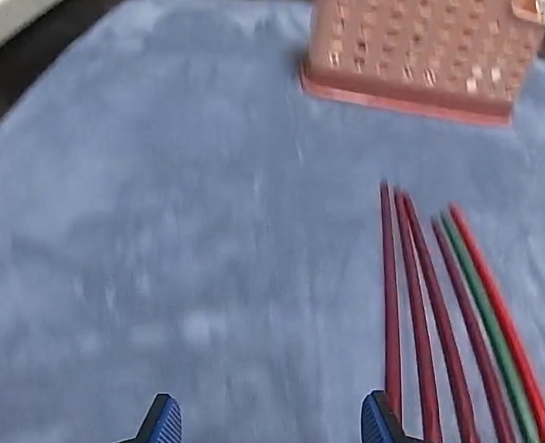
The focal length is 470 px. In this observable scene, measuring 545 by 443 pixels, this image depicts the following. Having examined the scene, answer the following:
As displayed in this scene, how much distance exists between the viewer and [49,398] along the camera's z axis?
17.3 centimetres

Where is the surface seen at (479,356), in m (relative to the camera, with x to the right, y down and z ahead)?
(0.100, 0.063, 0.205)

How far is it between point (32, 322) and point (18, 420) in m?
0.05

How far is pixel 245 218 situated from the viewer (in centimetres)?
25.9

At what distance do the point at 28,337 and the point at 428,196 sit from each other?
0.24 meters

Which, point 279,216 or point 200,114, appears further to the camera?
point 200,114

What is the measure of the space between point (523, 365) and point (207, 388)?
0.15 m

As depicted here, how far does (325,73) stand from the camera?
0.35 m

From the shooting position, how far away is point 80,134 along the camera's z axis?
0.30 meters

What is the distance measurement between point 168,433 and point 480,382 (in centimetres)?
15.7

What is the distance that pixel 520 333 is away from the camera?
0.22 m

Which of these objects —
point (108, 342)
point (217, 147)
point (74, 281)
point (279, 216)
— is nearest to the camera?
point (108, 342)

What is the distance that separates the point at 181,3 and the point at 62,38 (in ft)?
0.50

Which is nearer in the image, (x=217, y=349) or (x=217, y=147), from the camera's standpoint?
(x=217, y=349)

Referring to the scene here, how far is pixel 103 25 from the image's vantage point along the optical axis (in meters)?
0.44

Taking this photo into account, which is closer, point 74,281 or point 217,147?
point 74,281

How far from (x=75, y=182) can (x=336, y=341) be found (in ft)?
0.59

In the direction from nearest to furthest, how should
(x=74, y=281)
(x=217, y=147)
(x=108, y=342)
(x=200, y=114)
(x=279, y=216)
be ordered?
1. (x=108, y=342)
2. (x=74, y=281)
3. (x=279, y=216)
4. (x=217, y=147)
5. (x=200, y=114)

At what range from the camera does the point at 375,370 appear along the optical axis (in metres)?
0.20

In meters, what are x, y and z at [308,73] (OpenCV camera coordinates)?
(0.028, -0.118, 0.363)

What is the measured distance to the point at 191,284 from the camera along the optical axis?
0.22 m

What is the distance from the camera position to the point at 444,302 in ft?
0.75

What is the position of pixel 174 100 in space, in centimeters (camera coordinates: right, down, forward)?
(-7.3, -9.2, 34.2)
